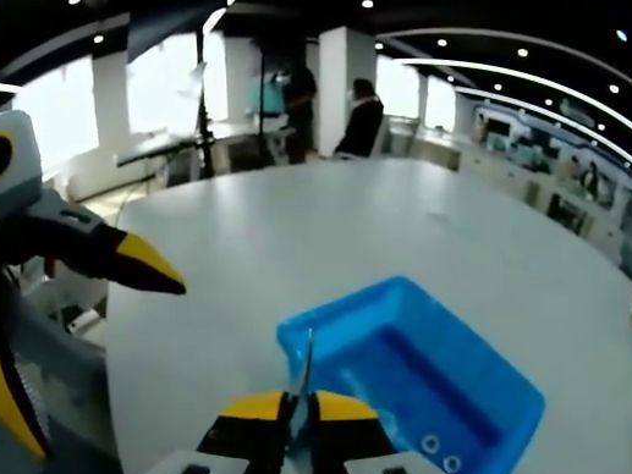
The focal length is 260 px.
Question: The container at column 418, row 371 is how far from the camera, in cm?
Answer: Depth: 18.1 cm.

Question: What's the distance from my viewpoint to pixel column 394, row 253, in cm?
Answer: I'd say 35.5 cm.

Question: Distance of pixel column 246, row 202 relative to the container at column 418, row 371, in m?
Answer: Approximately 0.435 m.

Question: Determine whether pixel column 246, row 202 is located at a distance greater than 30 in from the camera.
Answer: Nope.

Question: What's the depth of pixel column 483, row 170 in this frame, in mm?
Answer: Pixel column 483, row 170 sits about 2124 mm away.

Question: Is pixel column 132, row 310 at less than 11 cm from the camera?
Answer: Nope.

